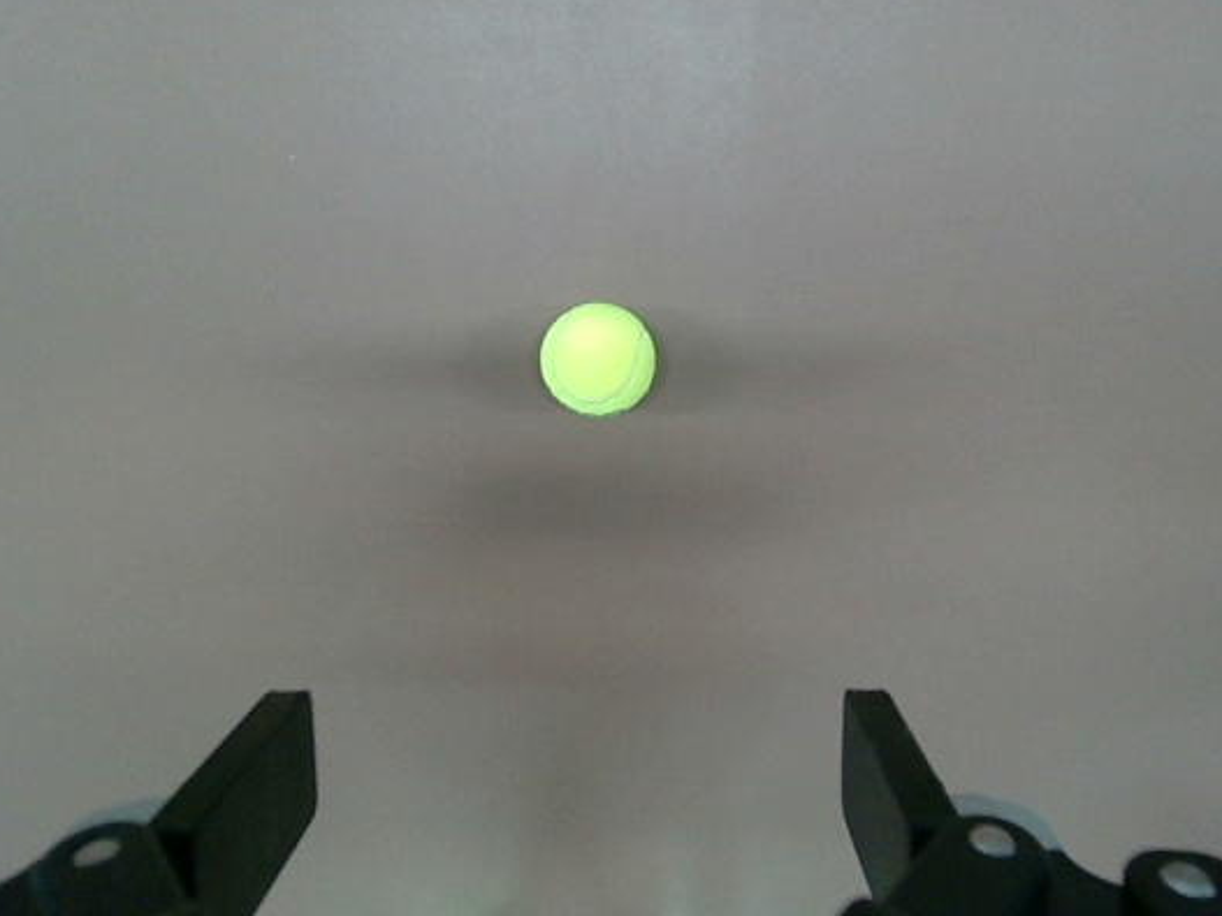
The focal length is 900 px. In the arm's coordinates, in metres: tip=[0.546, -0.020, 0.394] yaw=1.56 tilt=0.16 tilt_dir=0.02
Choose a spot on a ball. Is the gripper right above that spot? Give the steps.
Ball: pixel (597, 358)
Going straight down, the gripper lands at: (614, 337)
Gap right in the picture ≈ -0.009 m
Gap up in the picture ≈ -0.010 m
Picture right, in the arm's axes = (cos(yaw), sin(yaw)) = (cos(1.56), sin(1.56)) = (0.011, 1.000)
Picture up, in the arm's axes = (-sin(yaw), cos(yaw)) = (-1.000, 0.011)
Move = gap right × picture right + gap up × picture up = -0.009 × (0.011, 1.000) + (-0.010) × (-1.000, 0.011) = (0.010, -0.009) m
Goal = tip + move = (0.546, -0.020) + (0.010, -0.009) = (0.556, -0.029) m
Length of the move = √(0.010² + (-0.009)²) = 0.013 m
Lined up (within 0.02 m)? 0.013 < 0.02, so yes
